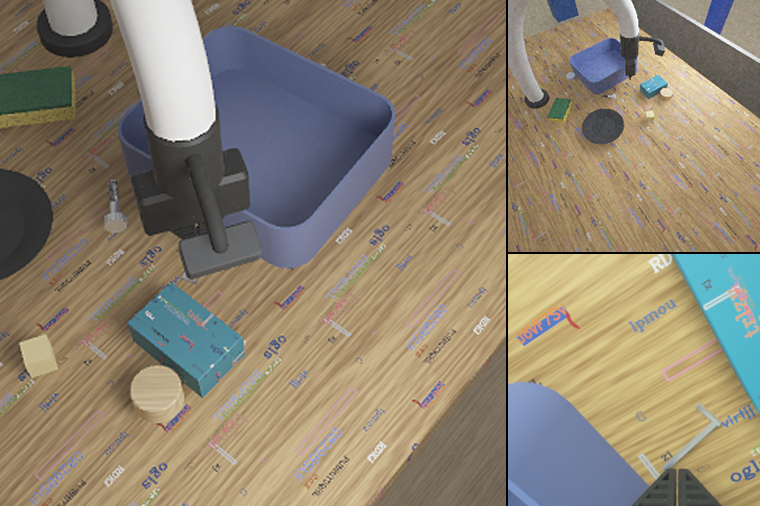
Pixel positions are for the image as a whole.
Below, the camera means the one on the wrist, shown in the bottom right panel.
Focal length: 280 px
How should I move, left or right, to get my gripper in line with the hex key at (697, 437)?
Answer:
right
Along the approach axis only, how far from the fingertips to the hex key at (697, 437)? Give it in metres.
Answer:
0.026
